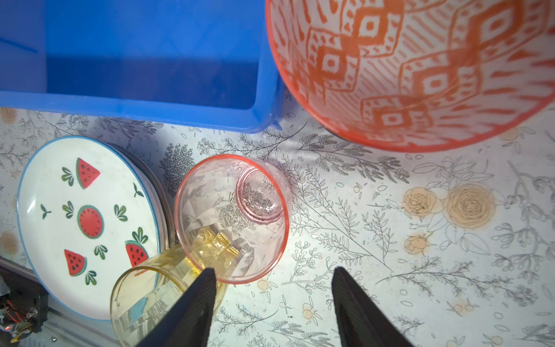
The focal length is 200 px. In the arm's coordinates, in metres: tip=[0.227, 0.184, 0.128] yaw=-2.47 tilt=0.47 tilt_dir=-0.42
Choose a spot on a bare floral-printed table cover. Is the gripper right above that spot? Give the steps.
Bare floral-printed table cover: at (436, 227)
Going straight down, the gripper lands at: (298, 212)
Error right in the image ≈ 0.131 m
Error up in the image ≈ -0.007 m
Image right, in the arm's axes = (cos(yaw), sin(yaw)) = (cos(-2.47), sin(-2.47)) = (-0.783, -0.622)
Image up, in the arm's axes = (-sin(yaw), cos(yaw)) = (0.622, -0.783)
Move = error right × image right + error up × image up = 0.131 × (-0.783, -0.622) + (-0.007) × (0.622, -0.783) = (-0.107, -0.076) m
New position = tip + move = (0.227, 0.184) + (-0.107, -0.076) = (0.120, 0.108) m
Length of the move = √((-0.107)² + (-0.076)²) = 0.131 m
Lined up (within 0.02 m)? 0.131 ≥ 0.02, so no
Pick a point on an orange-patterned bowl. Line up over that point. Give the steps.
Orange-patterned bowl: at (411, 75)
Going straight down, the gripper lands at: (298, 212)
Error right in the image ≈ 0.074 m
Error up in the image ≈ 0.100 m
Image right, in the arm's axes = (cos(yaw), sin(yaw)) = (cos(-2.47), sin(-2.47)) = (-0.783, -0.622)
Image up, in the arm's axes = (-sin(yaw), cos(yaw)) = (0.622, -0.783)
Move = error right × image right + error up × image up = 0.074 × (-0.783, -0.622) + 0.100 × (0.622, -0.783) = (0.004, -0.124) m
New position = tip + move = (0.227, 0.184) + (0.004, -0.124) = (0.231, 0.060) m
Length of the move = √(0.004² + (-0.124)²) = 0.124 m
Already lined up (within 0.02 m)? 0.124 ≥ 0.02, so no
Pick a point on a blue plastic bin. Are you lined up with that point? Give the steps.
Blue plastic bin: at (174, 62)
Going straight down, the gripper lands at: (298, 212)
Error right in the image ≈ -0.141 m
Error up in the image ≈ 0.160 m
Image right, in the arm's axes = (cos(yaw), sin(yaw)) = (cos(-2.47), sin(-2.47)) = (-0.783, -0.622)
Image up, in the arm's axes = (-sin(yaw), cos(yaw)) = (0.622, -0.783)
Move = error right × image right + error up × image up = -0.141 × (-0.783, -0.622) + 0.160 × (0.622, -0.783) = (0.210, -0.038) m
New position = tip + move = (0.227, 0.184) + (0.210, -0.038) = (0.437, 0.146) m
Length of the move = √(0.210² + (-0.038)²) = 0.213 m
Lined up (within 0.02 m)? 0.213 ≥ 0.02, so no
